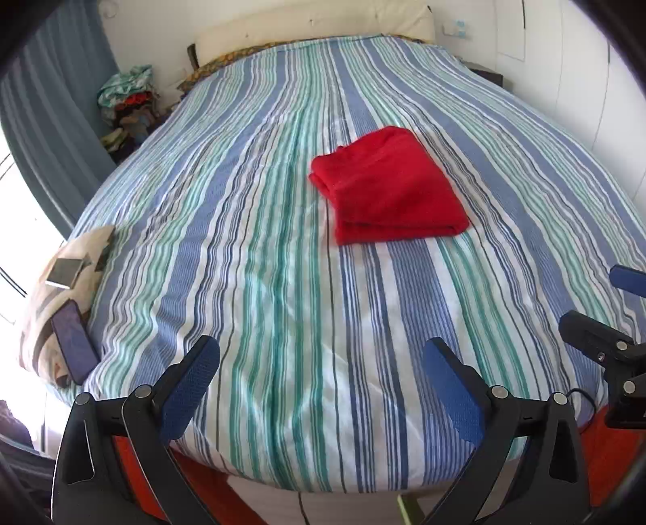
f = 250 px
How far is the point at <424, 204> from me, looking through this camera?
30.0 cm
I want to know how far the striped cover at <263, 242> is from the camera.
32.9 cm
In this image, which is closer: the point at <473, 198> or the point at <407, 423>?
the point at <407, 423>
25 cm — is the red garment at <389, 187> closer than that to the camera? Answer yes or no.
no
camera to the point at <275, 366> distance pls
22.5 cm
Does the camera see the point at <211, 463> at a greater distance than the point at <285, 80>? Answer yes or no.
no
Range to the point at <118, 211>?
51.4 cm
